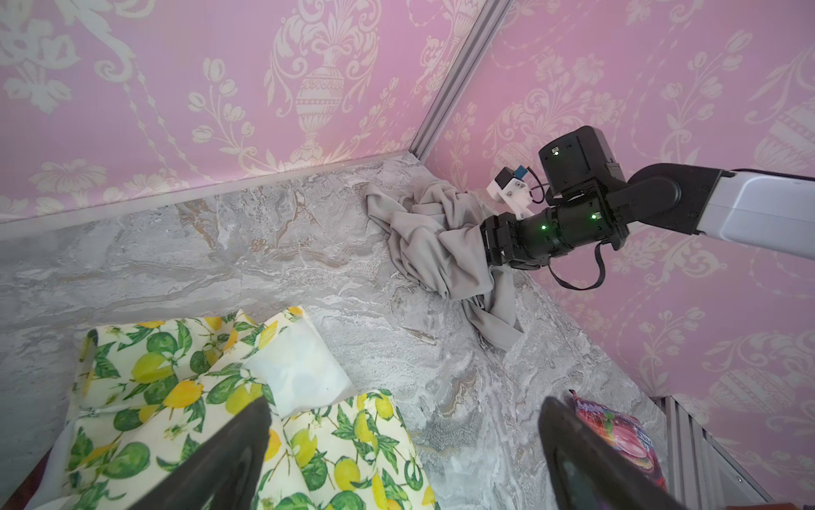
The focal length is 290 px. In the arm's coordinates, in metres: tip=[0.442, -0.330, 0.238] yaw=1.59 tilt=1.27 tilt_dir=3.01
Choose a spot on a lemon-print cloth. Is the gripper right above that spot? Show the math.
Lemon-print cloth: at (165, 381)
Going straight down, the gripper lands at: (308, 481)
Error right in the image: about -0.114 m
Error up in the image: about 0.062 m
Image right, in the arm's axes = (cos(yaw), sin(yaw)) = (cos(1.59), sin(1.59)) = (-0.019, 1.000)
Image up, in the arm's axes = (-sin(yaw), cos(yaw)) = (-1.000, -0.019)
Move = error right * image right + error up * image up = -0.114 * (-0.019, 1.000) + 0.062 * (-1.000, -0.019) = (-0.060, -0.115) m
Target = tip + move = (0.442, -0.330) + (-0.060, -0.115) = (0.382, -0.445) m
Length of the move = sqrt((-0.060)^2 + (-0.115)^2) = 0.130 m
Lined up (within 0.02 m)? 0.130 >= 0.02, so no
